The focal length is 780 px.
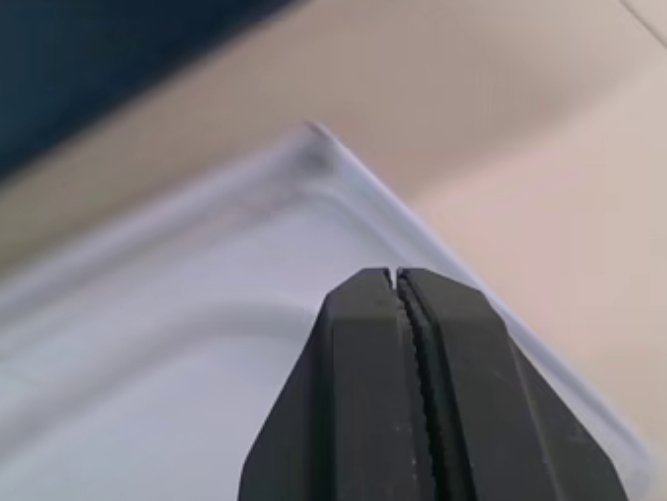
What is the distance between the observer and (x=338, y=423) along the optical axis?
2.54 inches

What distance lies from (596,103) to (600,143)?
0.046 ft

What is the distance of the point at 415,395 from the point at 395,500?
0.042 feet

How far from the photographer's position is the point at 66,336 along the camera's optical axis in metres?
0.14

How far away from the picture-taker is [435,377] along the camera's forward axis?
0.07 m

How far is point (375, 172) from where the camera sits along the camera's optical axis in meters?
0.18

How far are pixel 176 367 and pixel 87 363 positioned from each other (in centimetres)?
1.6

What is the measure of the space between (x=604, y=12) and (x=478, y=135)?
6.9 centimetres

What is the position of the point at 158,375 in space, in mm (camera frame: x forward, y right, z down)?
(141, -32, 23)

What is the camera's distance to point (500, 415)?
66mm

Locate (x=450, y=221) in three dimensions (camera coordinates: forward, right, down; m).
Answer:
(0.176, 0.026, -0.007)

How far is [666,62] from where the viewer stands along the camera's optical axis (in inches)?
8.67

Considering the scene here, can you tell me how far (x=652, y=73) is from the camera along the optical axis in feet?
0.71

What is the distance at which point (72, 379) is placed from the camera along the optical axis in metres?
0.14

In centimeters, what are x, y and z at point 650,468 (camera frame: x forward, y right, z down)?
(14.8, 6.0, 4.1)

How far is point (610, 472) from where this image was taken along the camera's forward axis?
6.7cm
